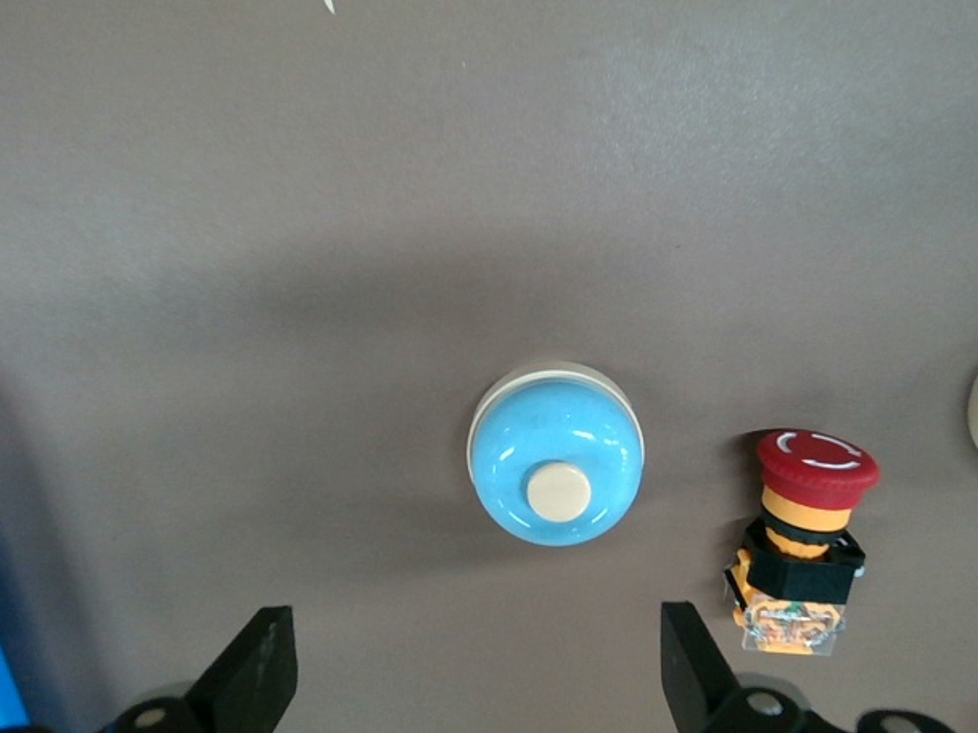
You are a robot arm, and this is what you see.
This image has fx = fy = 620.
Question: Compute the lateral displacement of the blue bell from the center of the fingertips. Answer in centimeters.
Answer: 2.3 centimeters to the right

Question: How much should the end effector move right or left, up or down, and forward or back to get to the red emergency-stop button, in centimeters?
Answer: 10.8 centimeters to the right, 0.6 centimeters up, 4.7 centimeters forward

Question: Along the approach vector, what's the offset from the TCP to the blue bell, in centimeters?
Answer: around 3.7 centimeters

Question: gripper cam: up or down to line up with the blue bell?
Answer: up

